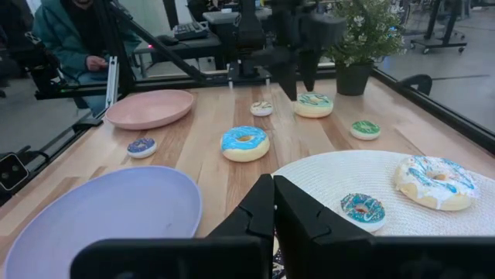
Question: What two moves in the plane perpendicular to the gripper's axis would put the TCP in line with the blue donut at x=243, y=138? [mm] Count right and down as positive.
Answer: (-21, 87)

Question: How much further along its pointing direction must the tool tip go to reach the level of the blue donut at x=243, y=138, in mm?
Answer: 307

